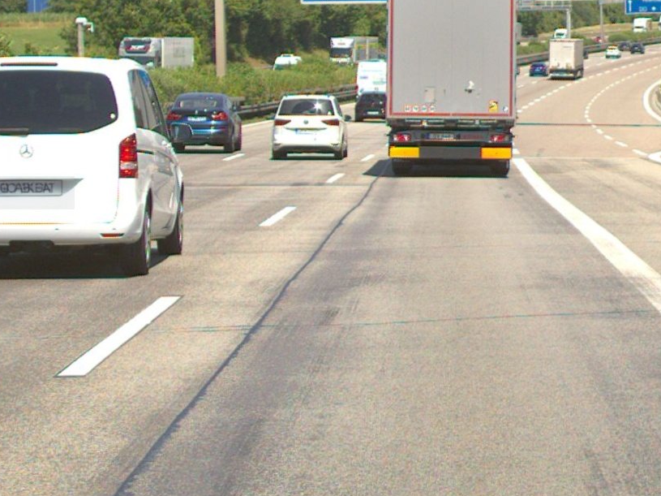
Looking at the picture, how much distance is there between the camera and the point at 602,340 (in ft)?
57.6

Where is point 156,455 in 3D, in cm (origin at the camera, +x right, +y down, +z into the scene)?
(-75, 88, 1200)

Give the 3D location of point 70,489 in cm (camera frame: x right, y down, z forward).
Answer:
(-102, 94, 1100)

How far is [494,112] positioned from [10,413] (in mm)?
39930

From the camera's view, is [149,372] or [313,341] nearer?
[149,372]

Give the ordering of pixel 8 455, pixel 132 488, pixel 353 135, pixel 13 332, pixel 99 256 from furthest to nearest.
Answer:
pixel 353 135
pixel 99 256
pixel 13 332
pixel 8 455
pixel 132 488

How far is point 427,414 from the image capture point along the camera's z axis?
13.4m

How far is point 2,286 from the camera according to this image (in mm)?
22726

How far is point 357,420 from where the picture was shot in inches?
519

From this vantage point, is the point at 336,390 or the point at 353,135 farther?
the point at 353,135

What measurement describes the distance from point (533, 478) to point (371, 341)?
248 inches

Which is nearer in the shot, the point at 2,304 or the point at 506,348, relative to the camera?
the point at 506,348

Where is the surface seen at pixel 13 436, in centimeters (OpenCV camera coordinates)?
(-143, 84, 1268)

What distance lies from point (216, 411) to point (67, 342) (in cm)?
428

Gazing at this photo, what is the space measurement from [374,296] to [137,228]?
6.35ft

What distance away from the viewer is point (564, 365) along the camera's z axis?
1597 cm

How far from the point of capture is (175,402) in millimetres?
14009

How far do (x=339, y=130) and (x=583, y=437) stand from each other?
54.8 metres

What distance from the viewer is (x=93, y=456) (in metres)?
11.9

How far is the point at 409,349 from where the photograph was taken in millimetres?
16875

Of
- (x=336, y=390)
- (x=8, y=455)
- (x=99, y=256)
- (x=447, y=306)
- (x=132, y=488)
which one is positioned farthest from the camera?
(x=99, y=256)

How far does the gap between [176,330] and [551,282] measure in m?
5.22

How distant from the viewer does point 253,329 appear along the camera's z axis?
59.9ft
